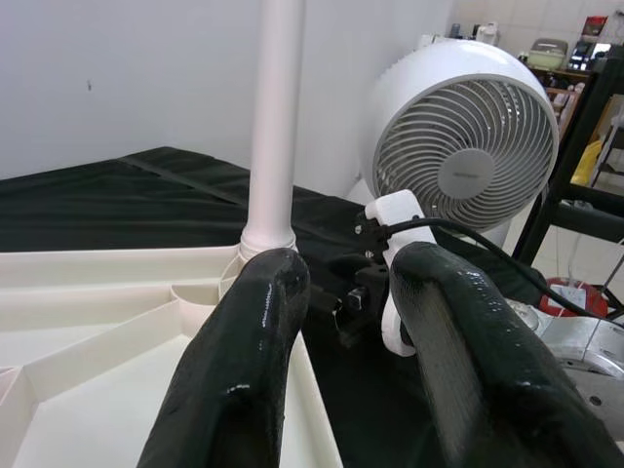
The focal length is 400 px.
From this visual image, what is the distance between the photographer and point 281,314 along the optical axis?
0.072 meters

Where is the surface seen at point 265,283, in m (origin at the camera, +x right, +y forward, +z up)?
(-0.009, 0.076, -0.010)

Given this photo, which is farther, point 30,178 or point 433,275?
point 30,178

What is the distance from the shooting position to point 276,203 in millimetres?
328

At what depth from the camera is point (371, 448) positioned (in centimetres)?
24.7

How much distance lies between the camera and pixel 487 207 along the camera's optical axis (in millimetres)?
566

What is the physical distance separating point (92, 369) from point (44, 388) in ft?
0.091

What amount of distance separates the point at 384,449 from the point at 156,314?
0.633 ft

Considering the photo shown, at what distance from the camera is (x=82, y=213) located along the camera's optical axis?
1.495ft

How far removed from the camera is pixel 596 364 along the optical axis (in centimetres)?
25.2

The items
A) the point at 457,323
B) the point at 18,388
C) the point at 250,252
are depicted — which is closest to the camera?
the point at 457,323

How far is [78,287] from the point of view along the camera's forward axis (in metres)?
0.333

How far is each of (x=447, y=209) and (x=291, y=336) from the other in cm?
52.7

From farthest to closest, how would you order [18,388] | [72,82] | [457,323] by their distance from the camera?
[72,82] → [18,388] → [457,323]

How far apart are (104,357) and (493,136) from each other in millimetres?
491

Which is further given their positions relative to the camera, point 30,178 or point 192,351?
point 30,178

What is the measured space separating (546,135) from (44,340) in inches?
22.88

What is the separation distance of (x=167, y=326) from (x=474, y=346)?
292 mm

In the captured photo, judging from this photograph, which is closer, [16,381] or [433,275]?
[433,275]

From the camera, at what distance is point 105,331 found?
279 mm

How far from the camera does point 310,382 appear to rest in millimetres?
269

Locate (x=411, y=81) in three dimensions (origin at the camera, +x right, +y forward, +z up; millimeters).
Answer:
(125, 515, 197)

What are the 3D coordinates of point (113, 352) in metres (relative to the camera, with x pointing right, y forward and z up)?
(-0.143, 0.280, -0.084)
